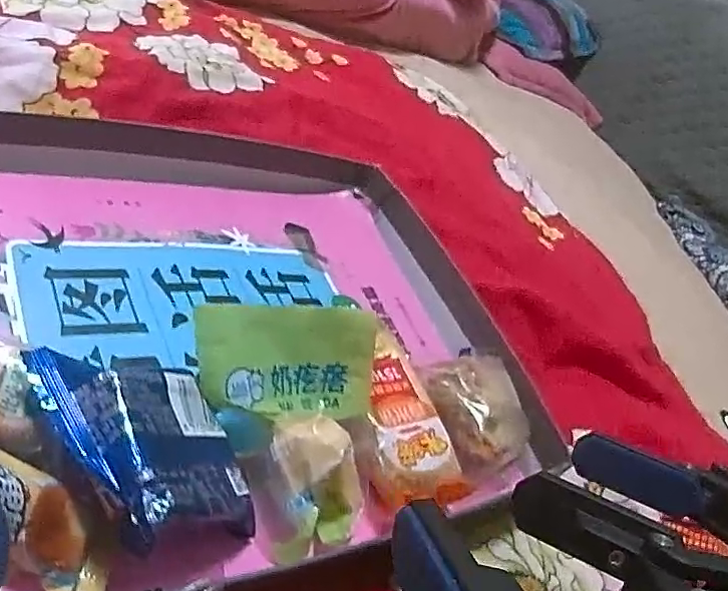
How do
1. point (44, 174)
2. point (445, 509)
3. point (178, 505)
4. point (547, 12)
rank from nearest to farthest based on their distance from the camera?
point (178, 505) < point (445, 509) < point (44, 174) < point (547, 12)

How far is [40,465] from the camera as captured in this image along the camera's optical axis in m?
0.157

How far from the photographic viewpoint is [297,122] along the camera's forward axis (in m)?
0.433

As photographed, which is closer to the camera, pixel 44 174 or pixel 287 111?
pixel 44 174

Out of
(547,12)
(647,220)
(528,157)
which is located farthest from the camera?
(547,12)

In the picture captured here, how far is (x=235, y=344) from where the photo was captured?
205mm

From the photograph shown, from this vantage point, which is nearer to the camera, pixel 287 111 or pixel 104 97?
pixel 104 97

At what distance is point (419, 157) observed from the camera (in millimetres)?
502

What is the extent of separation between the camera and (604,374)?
1.493 ft

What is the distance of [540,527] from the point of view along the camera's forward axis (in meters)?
0.174

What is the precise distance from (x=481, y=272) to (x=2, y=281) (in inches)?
11.97

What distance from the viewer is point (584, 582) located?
0.890ft

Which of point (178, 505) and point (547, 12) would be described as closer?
point (178, 505)

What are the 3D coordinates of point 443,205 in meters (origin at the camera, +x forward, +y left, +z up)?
(0.466, -0.062, 0.067)

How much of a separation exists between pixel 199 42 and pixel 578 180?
618 mm

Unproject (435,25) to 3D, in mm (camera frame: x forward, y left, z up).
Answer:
(960, -138, 443)

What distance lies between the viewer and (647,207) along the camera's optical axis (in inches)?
46.65

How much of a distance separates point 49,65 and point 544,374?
37.5 cm

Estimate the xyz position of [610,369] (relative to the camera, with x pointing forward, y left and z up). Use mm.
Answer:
(457, -196, -53)

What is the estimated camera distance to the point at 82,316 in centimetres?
22.6

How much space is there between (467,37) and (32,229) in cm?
104.8

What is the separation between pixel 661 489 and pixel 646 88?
157.7 cm

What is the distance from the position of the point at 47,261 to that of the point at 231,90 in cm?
22.0
